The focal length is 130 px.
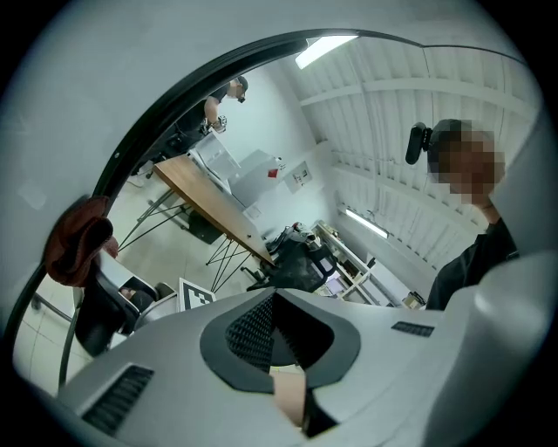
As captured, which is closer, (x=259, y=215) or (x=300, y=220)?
(x=259, y=215)

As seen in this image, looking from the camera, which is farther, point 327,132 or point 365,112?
point 327,132

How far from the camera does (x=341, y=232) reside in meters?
4.620

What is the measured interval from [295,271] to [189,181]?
3.122ft

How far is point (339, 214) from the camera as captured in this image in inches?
161.94

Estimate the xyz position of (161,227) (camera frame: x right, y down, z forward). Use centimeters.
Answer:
(-118.2, 6.5, 110.7)

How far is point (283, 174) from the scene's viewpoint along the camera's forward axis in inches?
99.28

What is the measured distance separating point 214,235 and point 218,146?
1.132m

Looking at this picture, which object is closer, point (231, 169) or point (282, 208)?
point (231, 169)

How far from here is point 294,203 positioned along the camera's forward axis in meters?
2.987

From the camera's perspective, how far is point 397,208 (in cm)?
200.1

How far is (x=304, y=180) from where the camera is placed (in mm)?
2785

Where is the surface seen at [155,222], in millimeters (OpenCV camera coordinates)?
(-1217, 11, 1054)

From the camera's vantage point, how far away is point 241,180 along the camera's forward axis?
1.863 meters

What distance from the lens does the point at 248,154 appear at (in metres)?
2.162

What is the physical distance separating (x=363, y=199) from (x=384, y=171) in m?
1.143

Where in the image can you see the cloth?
(77, 237)

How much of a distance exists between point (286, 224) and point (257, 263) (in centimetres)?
114.6
